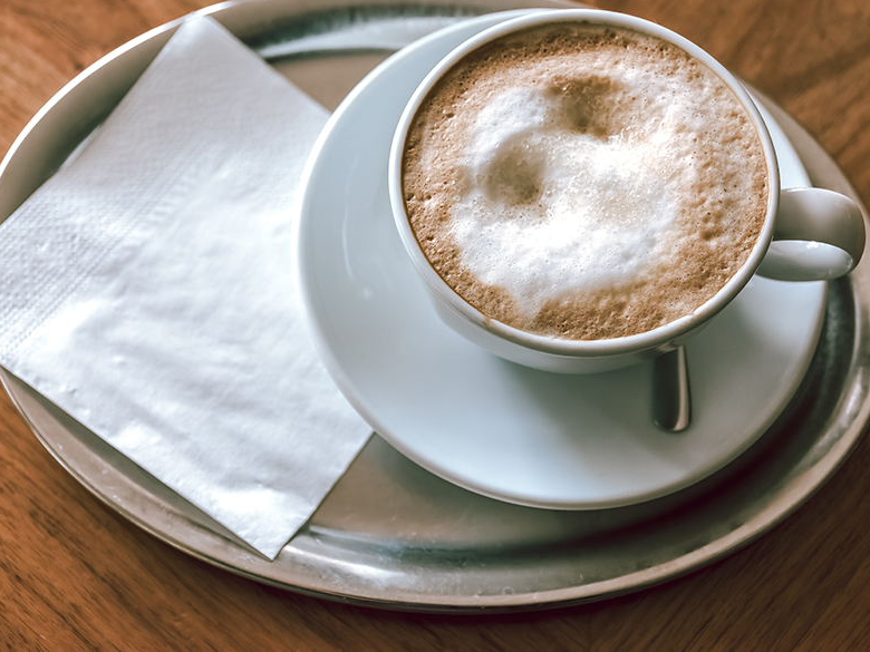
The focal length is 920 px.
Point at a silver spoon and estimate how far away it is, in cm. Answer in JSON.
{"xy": [672, 392], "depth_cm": 26.4}
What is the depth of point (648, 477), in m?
0.257
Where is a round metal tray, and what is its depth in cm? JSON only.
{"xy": [383, 487], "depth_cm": 28.0}
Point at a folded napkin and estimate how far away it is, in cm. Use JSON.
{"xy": [174, 290], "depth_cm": 28.9}
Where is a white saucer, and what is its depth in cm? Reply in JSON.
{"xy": [506, 398], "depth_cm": 26.7}
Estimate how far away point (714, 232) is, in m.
0.240
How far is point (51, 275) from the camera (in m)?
0.286
